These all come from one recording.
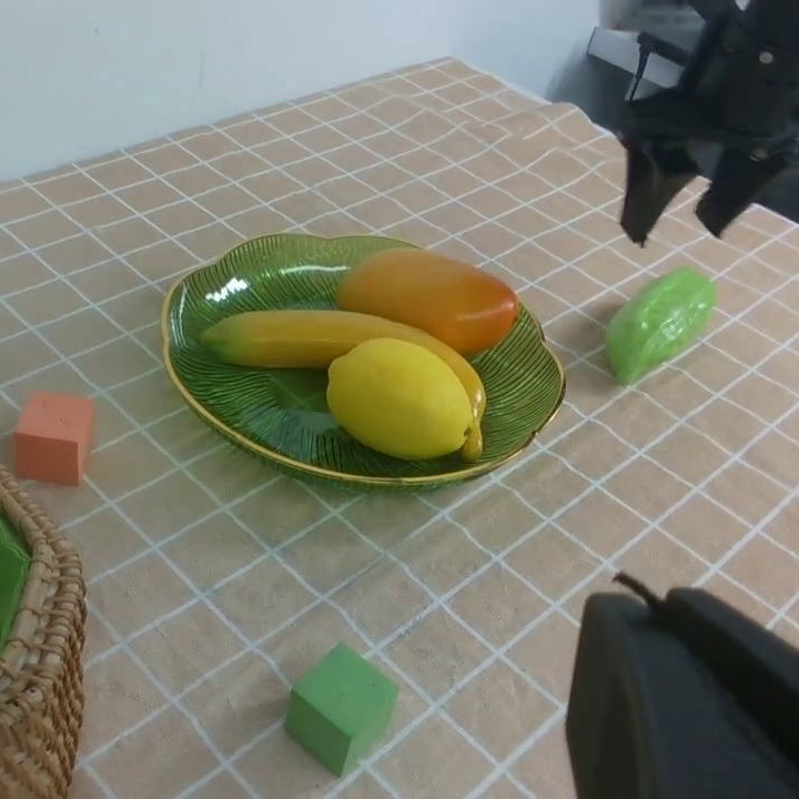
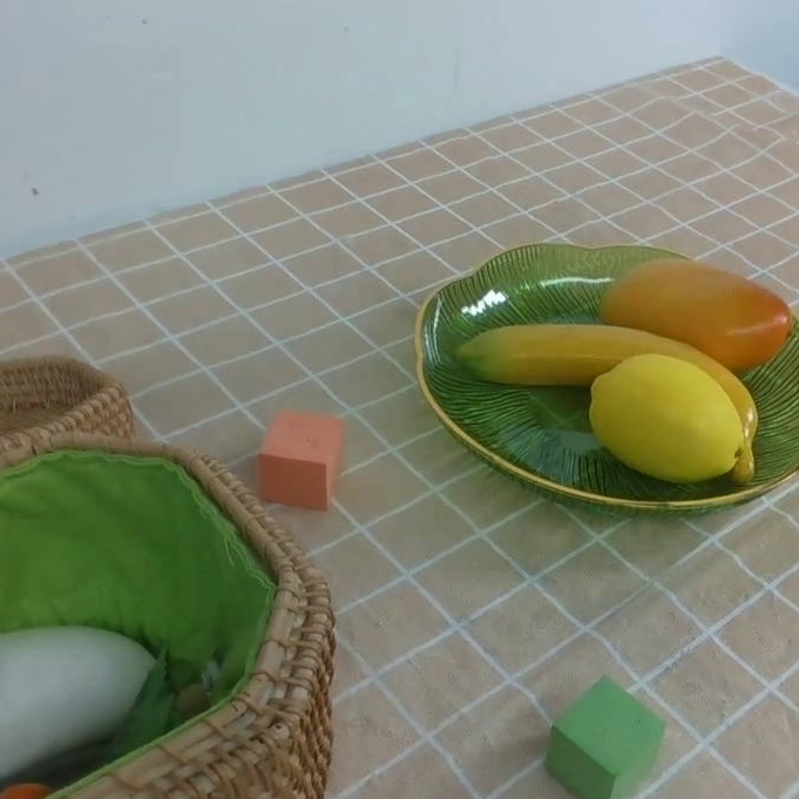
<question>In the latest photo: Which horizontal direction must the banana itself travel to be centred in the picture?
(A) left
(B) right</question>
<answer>A</answer>
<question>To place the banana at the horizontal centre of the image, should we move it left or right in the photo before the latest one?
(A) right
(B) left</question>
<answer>A</answer>
